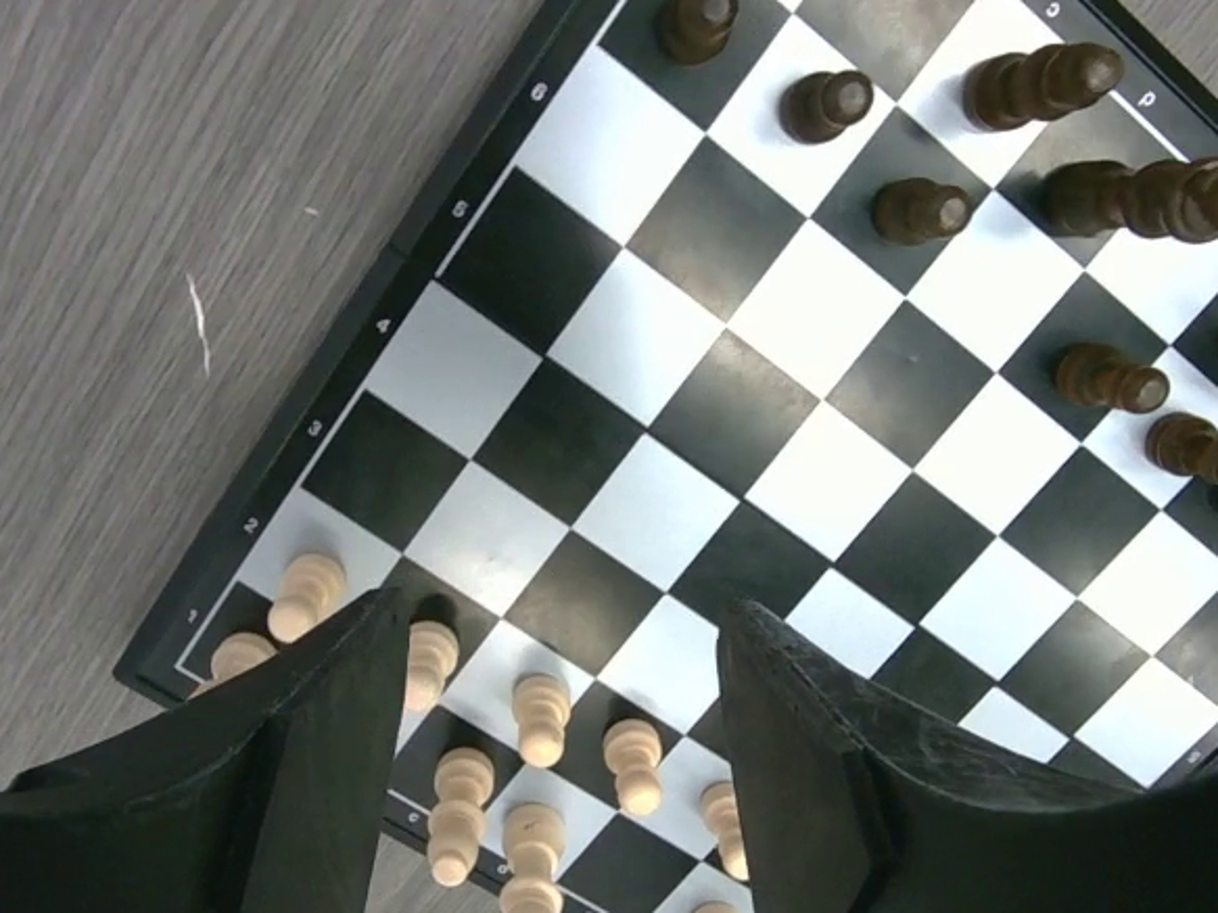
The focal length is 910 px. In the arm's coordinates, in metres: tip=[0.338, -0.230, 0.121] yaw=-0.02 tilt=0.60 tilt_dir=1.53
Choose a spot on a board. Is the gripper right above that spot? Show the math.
Board: at (663, 402)
Spot straight below the gripper: (556, 481)
Offset right in the picture ≈ 0.028 m
Offset up in the picture ≈ 0.021 m
Picture right, in the arm's axes = (cos(yaw), sin(yaw)) = (cos(-0.02), sin(-0.02)) = (1.000, -0.020)
Picture up, in the arm's axes = (-sin(yaw), cos(yaw)) = (0.020, 1.000)
Move = offset right × picture right + offset up × picture up = 0.028 × (1.000, -0.020) + 0.021 × (0.020, 1.000) = (0.028, 0.020) m
New position = tip + move = (0.338, -0.230) + (0.028, 0.020) = (0.366, -0.210) m
Distance to move = √(0.028² + 0.020²) = 0.034 m
Lined up (within 0.02 m)? 0.034 ≥ 0.02, so no
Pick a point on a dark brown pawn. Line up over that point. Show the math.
Dark brown pawn: at (1099, 377)
Spot straight below the gripper: (556, 481)
Offset right in the picture ≈ 0.131 m
Offset up in the picture ≈ 0.029 m
Picture right, in the arm's axes = (cos(yaw), sin(yaw)) = (cos(-0.02), sin(-0.02)) = (1.000, -0.020)
Picture up, in the arm's axes = (-sin(yaw), cos(yaw)) = (0.020, 1.000)
Move = offset right × picture right + offset up × picture up = 0.131 × (1.000, -0.020) + 0.029 × (0.020, 1.000) = (0.132, 0.026) m
New position = tip + move = (0.338, -0.230) + (0.132, 0.026) = (0.470, -0.204) m
Distance to move = √(0.132² + 0.026²) = 0.135 m
Lined up to begin with (within 0.02 m)? 0.135 ≥ 0.02, so no
